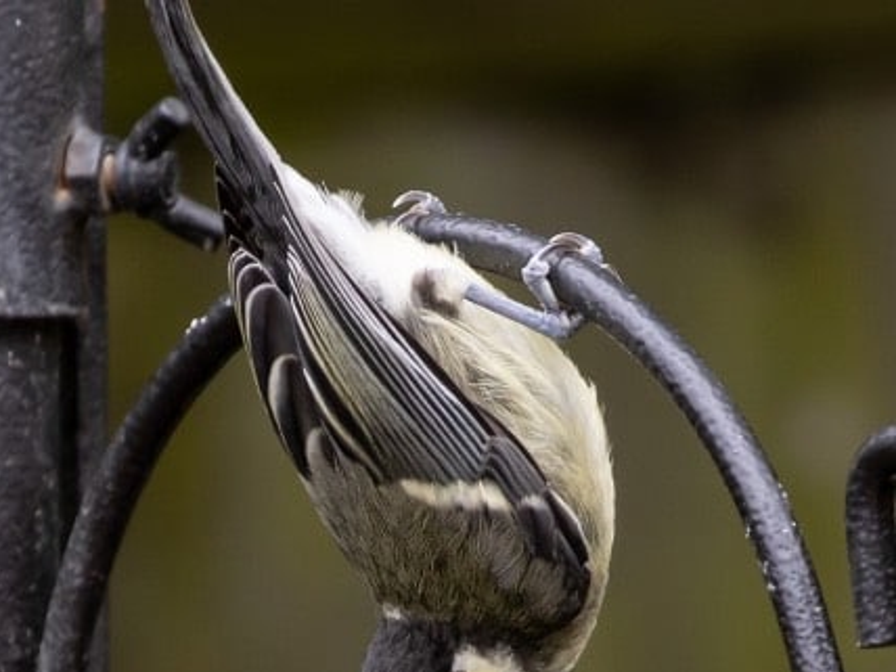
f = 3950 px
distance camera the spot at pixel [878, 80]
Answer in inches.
28.9
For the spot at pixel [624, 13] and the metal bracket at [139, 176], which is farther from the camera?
spot at pixel [624, 13]
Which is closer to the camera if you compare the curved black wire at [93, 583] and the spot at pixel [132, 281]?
curved black wire at [93, 583]
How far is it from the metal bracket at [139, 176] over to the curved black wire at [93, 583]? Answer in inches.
2.4
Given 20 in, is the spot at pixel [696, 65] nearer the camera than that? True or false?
False.
